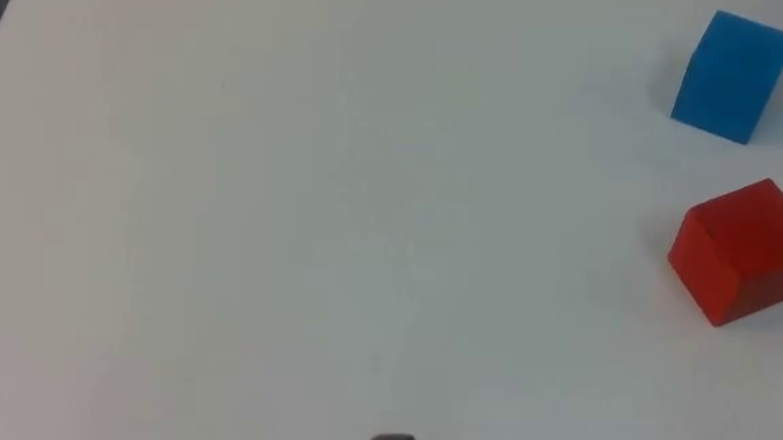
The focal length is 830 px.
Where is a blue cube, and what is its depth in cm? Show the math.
Location: (733, 74)
Edges: (689, 60), (773, 92)
Size in the image = √((773 − 689)² + (92 − 60)²) = 90 px
Real size ≈ 5.0 cm
Distance from the camera = focal length × real size ÷ size in the image = 830 × 5.0 ÷ 90 = 46.1 cm
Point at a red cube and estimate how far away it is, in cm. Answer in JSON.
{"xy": [744, 251], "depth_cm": 41.1}
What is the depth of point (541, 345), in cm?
44.1
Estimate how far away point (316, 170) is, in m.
0.507
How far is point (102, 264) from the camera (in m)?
0.470
